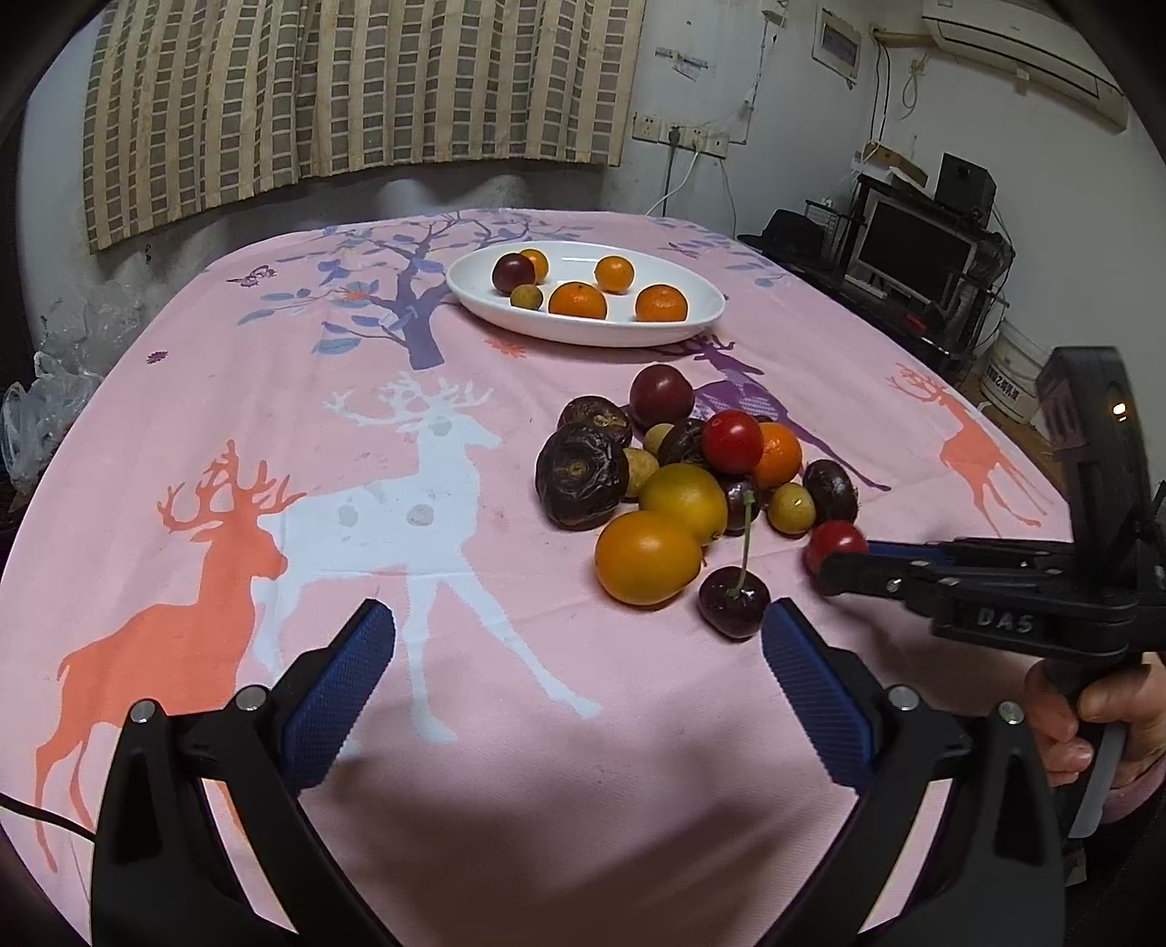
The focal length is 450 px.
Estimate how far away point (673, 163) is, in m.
1.076
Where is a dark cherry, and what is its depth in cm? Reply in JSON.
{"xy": [734, 616], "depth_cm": 15.7}
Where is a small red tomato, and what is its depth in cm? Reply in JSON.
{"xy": [730, 442], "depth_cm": 19.1}
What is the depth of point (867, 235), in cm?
120.1
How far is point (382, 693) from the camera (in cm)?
13.5
